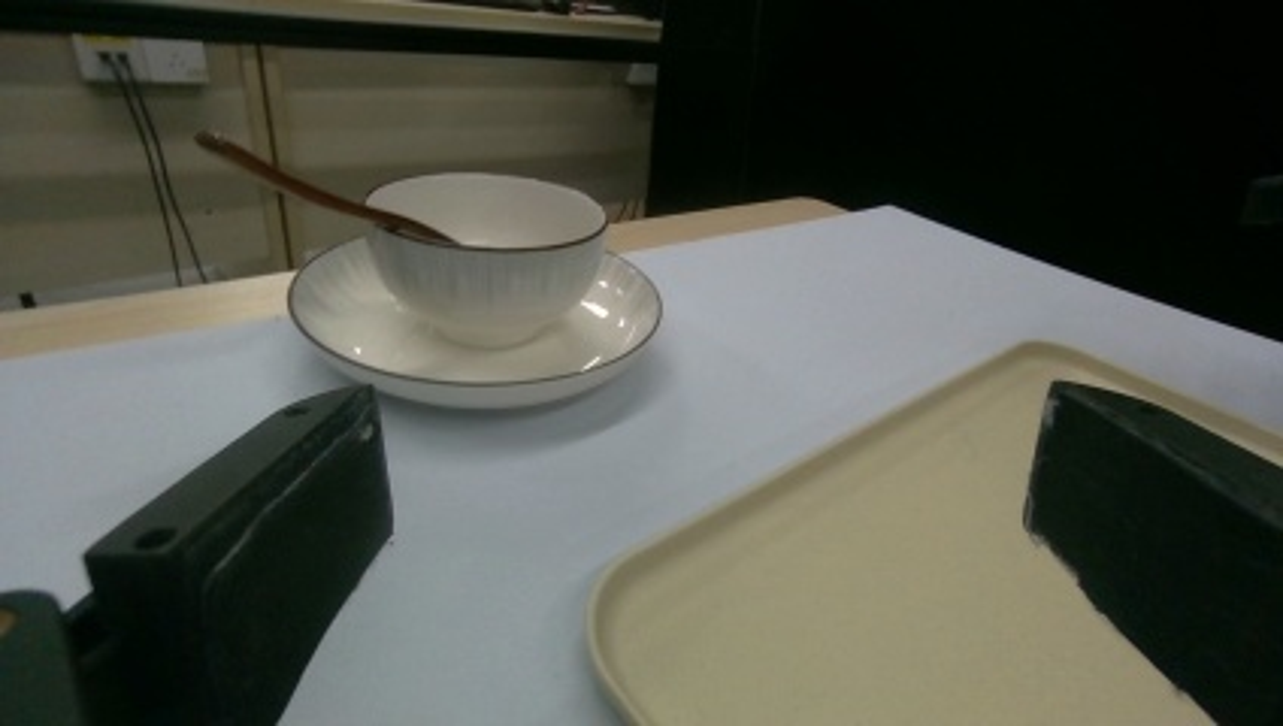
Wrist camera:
true width of the bowl at (491, 285) = 10 centimetres
the tray at (857, 600)–the saucer at (370, 340) distance = 24 centimetres
the tray at (857, 600) distance from lens = 22 centimetres
